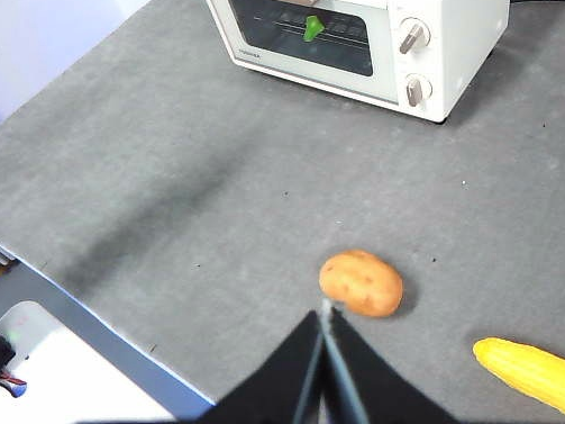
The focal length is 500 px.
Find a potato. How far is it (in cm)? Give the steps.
Location: (355, 277)
Opposite edges: (327, 261), (399, 304)
Span in pixels = sqrt((399 - 327)^2 + (304 - 261)^2) = 84 px
Real span ≈ 8.7 cm
Depth = focal length * real span / span in pixels = 500 * 8.7 / 84 = 51.8 cm
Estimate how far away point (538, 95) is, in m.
0.671
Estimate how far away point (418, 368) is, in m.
0.501
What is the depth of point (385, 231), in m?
0.598
